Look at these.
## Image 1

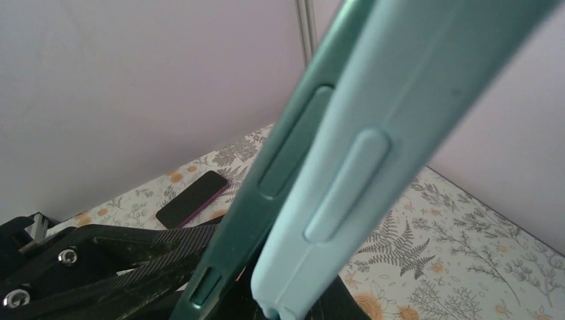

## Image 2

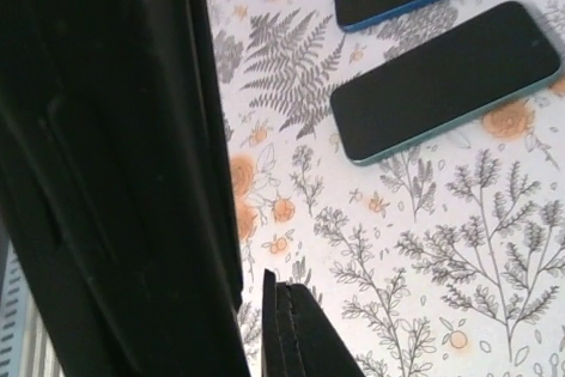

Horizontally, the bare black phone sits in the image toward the right.
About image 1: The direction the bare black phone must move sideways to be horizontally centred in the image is right.
